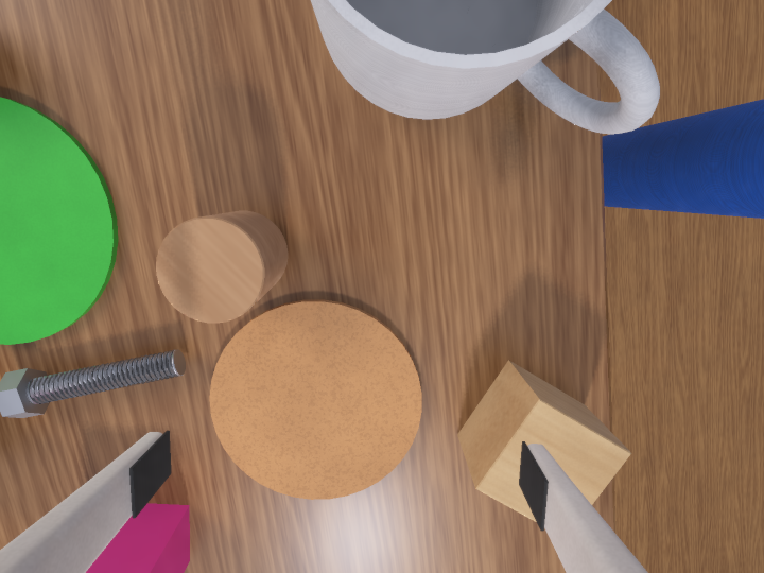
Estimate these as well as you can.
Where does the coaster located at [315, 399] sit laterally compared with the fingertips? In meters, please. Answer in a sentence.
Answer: For the fingers to line up with the coaster located at [315, 399], the hand should shift 0.020 meters to the left.
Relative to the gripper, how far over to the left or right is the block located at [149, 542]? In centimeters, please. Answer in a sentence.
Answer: The left/right displacement of the block located at [149, 542] relative to the tool tip is 8.9 centimeters to the left.
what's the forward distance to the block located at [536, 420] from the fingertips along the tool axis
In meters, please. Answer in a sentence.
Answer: Only counting the approach direction, the block located at [536, 420] is forward of the fingertip plane by 0.042 meters.
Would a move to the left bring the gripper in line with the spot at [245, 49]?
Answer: Yes
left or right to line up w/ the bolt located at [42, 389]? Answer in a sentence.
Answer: The side of the gripper that the bolt located at [42, 389] is on is the left.
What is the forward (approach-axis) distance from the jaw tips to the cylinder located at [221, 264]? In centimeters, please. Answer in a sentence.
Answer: For the fingertips to be even with the cylinder located at [221, 264], the arm must advance 3.3 centimeters.
